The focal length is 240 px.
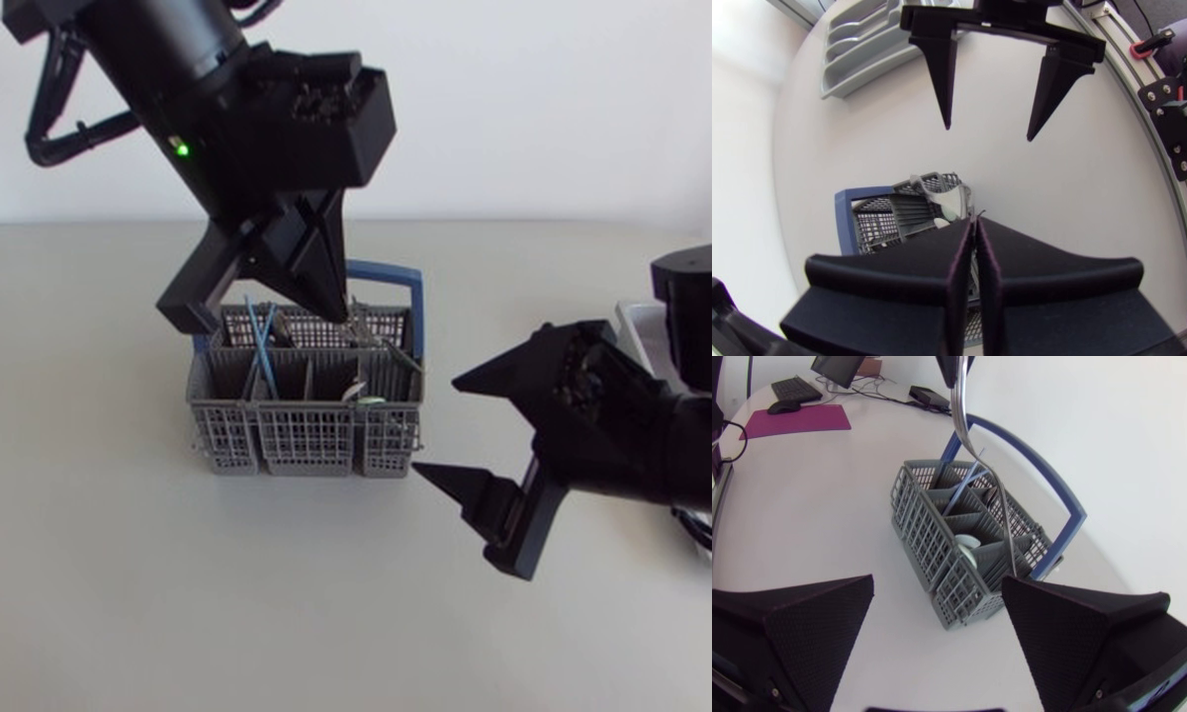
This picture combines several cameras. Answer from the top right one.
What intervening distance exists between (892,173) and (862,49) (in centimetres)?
29.2

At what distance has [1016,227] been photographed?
1.157 ft

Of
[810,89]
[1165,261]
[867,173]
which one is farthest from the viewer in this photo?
[810,89]

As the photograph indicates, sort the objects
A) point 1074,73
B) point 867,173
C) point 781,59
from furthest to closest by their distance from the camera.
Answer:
1. point 781,59
2. point 867,173
3. point 1074,73

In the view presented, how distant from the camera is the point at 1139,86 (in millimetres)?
265

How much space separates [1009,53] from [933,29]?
290 millimetres

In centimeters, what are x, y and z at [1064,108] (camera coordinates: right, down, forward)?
(18.4, -11.2, 34.1)

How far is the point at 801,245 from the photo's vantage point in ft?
1.730

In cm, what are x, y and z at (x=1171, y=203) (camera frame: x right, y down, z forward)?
(35.7, 5.1, 26.1)

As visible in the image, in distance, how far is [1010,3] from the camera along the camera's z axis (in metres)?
0.125

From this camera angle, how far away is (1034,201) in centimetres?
34.6

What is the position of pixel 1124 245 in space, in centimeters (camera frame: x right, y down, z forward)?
(26.6, 11.3, 28.8)

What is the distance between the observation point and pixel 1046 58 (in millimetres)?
157

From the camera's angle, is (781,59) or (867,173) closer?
(867,173)

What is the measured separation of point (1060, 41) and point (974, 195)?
0.275 metres

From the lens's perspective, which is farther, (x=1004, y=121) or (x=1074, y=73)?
(x=1004, y=121)

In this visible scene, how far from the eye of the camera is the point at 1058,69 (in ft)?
0.487

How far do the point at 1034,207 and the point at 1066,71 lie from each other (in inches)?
9.38

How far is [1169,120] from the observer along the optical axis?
0.746 feet

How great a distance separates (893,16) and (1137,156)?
56.9 centimetres

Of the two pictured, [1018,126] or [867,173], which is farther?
[867,173]

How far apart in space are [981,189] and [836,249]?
0.353m

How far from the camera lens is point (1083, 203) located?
32.0 centimetres
